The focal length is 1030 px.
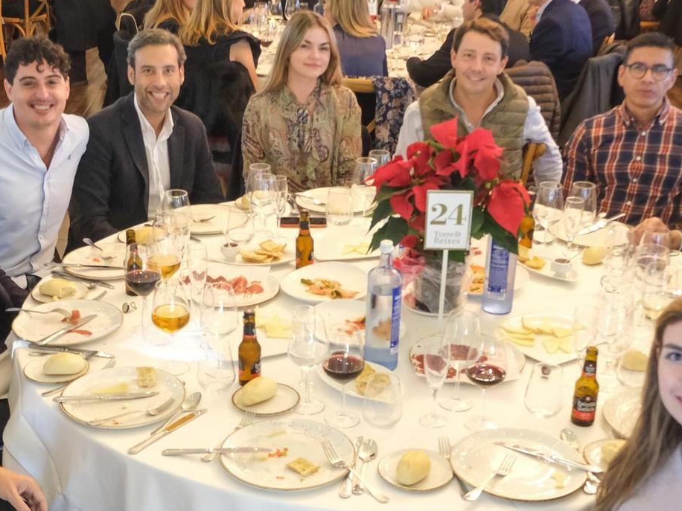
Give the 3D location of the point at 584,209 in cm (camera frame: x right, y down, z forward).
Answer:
(67, -12, 290)

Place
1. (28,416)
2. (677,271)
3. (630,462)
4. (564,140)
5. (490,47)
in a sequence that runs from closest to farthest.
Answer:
(630,462), (28,416), (677,271), (490,47), (564,140)

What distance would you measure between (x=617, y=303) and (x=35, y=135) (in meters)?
1.88

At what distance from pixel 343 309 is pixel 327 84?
5.38 ft

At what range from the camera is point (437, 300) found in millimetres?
2453

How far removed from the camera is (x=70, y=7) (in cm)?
777

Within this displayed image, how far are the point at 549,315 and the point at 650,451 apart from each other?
76 centimetres

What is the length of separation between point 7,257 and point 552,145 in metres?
1.95

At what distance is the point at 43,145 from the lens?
3.28 m

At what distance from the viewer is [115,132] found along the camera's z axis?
345 cm

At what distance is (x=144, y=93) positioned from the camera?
11.3ft

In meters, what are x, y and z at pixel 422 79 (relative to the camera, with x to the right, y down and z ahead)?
(0.38, -0.81, 4.92)

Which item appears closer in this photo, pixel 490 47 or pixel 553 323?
pixel 553 323

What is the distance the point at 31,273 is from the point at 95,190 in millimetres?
348

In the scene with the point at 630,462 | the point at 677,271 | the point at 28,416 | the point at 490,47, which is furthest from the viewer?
the point at 490,47

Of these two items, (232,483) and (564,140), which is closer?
(232,483)

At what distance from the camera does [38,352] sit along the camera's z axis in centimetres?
230

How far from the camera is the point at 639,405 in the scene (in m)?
2.06

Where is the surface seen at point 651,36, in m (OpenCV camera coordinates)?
(1.04, -0.72, 3.55)

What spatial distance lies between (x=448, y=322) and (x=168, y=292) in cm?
69

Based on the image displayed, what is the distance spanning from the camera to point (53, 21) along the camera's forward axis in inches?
320

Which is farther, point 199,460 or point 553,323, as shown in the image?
point 553,323

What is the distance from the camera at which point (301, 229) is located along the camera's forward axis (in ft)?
9.35
